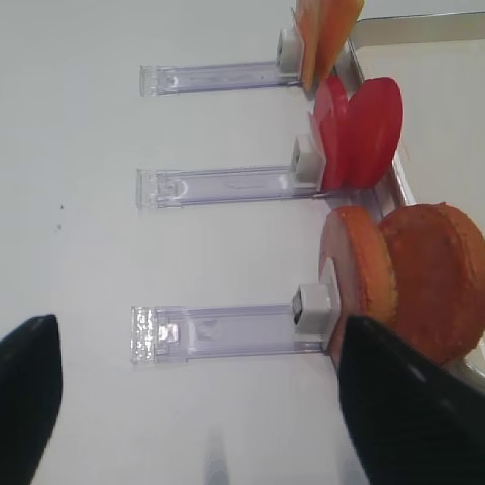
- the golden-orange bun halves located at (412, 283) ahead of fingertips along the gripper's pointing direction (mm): 146
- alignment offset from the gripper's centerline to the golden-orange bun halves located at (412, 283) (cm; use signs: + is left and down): [-12.3, 6.7]
